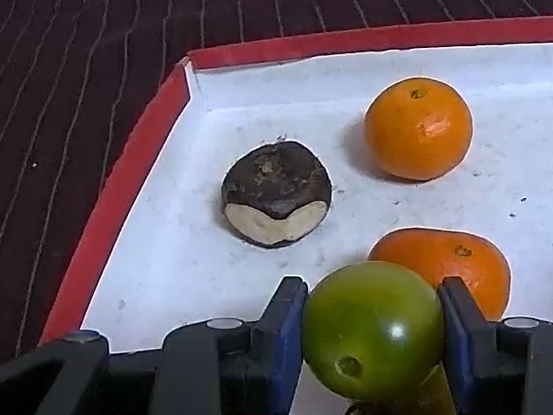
- If you crop this photo a little at a time from the top edge, which of the green round fruit at 370,325 or the orange at 419,128 gets cut off first?
= the orange
- If the camera wanted to lean toward the green round fruit at 370,325, which way would it lean, left or right?
= right
- Does the green round fruit at 370,325 appear somewhere other than left of the photo's centre?
= yes
- Viewed upside down, would the orange at 419,128 look higher in the photo than the green round fruit at 370,325?
= no
